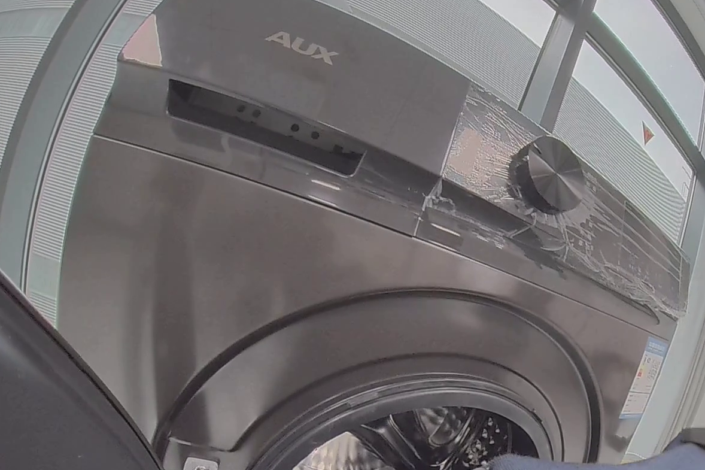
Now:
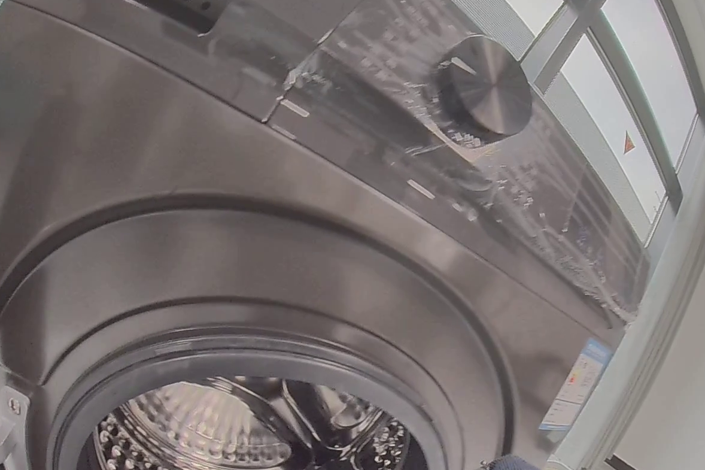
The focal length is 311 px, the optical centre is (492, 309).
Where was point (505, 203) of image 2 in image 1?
[575, 254]
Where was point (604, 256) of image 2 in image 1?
[651, 271]
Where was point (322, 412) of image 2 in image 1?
[421, 434]
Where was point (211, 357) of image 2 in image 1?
[389, 404]
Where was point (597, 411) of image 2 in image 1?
[662, 400]
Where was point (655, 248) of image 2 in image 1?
[693, 229]
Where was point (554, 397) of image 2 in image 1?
[627, 391]
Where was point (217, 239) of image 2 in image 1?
[386, 321]
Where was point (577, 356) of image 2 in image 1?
[642, 354]
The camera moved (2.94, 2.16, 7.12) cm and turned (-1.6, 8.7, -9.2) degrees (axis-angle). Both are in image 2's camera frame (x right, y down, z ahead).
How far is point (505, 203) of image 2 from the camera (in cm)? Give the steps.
Match in image 1: (575, 254)
Lens distortion: small
Corrected for the turn = (575, 254) rotated by (1.6, -8.7, 9.2) degrees = (535, 257)
Parallax in y = 257 - 203 = 54 px
Pixels from centre = 257 - 309 = -52 px
Depth = (focal length × move down - pixels from centre × move ahead) / parallax = (311 × 2.16 - (-52) × 7.12) / 54 = (671.76 - (-370.24)) / 54 = 1042 / 54 = 19.3 cm
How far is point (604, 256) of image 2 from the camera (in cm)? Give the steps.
Match in image 1: (651, 271)
Lens distortion: too large to triangulate
Estimated depth ≈ 27.3 cm
